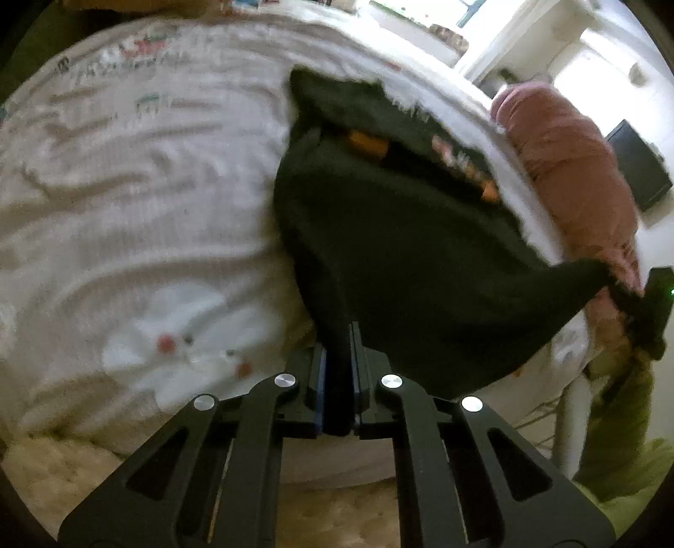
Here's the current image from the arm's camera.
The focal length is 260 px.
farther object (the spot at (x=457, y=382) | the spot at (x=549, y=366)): The spot at (x=549, y=366).
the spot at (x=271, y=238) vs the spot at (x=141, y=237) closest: The spot at (x=141, y=237).
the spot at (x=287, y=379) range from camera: 78 millimeters.
